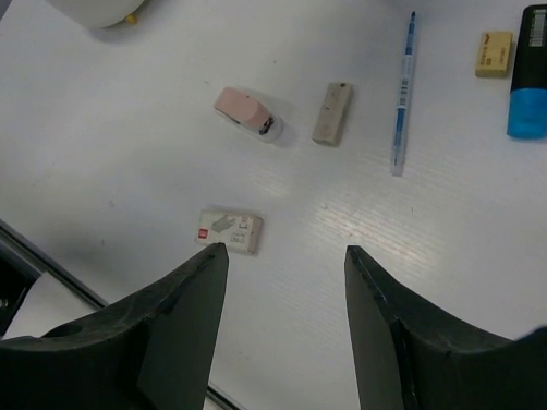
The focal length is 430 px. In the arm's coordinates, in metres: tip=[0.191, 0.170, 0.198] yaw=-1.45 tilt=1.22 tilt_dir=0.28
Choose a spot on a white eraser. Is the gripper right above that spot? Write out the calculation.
White eraser: pixel (236, 229)
Spot straight below the gripper: (396, 298)
Offset right in the picture ≈ -0.126 m
Offset up in the picture ≈ 0.059 m
Picture right, in the arm's axes = (cos(yaw), sin(yaw)) = (cos(-1.45), sin(-1.45)) = (0.121, -0.993)
Picture up, in the arm's axes = (-sin(yaw), cos(yaw)) = (0.993, 0.121)
Move = offset right × picture right + offset up × picture up = -0.126 × (0.121, -0.993) + 0.059 × (0.993, 0.121) = (0.043, 0.132) m
Target = tip + move = (0.191, 0.170) + (0.043, 0.132) = (0.234, 0.302) m
Distance to move = √(0.043² + 0.132²) = 0.139 m
Lined up (within 0.02 m)? 0.139 ≥ 0.02, so no
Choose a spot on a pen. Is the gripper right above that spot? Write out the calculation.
Pen: pixel (408, 61)
Spot straight below the gripper: (396, 298)
Offset right in the picture ≈ 0.024 m
Offset up in the picture ≈ 0.188 m
Picture right, in the arm's axes = (cos(yaw), sin(yaw)) = (cos(-1.45), sin(-1.45)) = (0.121, -0.993)
Picture up, in the arm's axes = (-sin(yaw), cos(yaw)) = (0.993, 0.121)
Move = offset right × picture right + offset up × picture up = 0.024 × (0.121, -0.993) + 0.188 × (0.993, 0.121) = (0.190, -0.001) m
Target = tip + move = (0.191, 0.170) + (0.190, -0.001) = (0.381, 0.169) m
Distance to move = √(0.190² + (-0.001)²) = 0.190 m
Lined up (within 0.02 m)? 0.190 ≥ 0.02, so no
